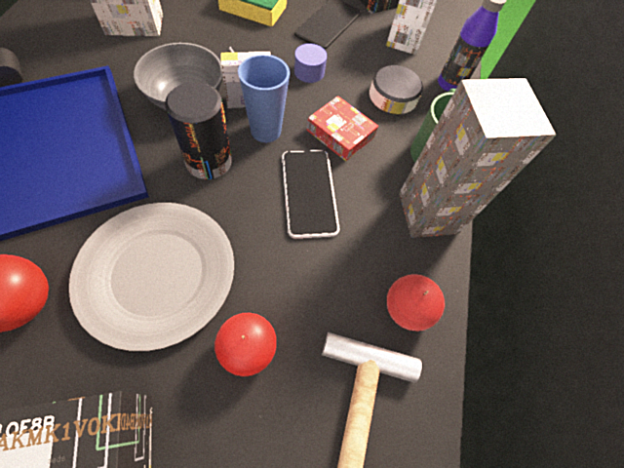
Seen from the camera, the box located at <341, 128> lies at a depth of 22.1 inches.
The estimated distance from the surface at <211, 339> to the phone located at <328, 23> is 24.1 inches.
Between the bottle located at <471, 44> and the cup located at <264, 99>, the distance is 13.7 inches.
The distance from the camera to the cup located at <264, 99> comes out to 19.0 inches.
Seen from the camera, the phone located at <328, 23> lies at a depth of 27.7 inches.
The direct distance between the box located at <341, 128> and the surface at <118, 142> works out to 13.1 inches.
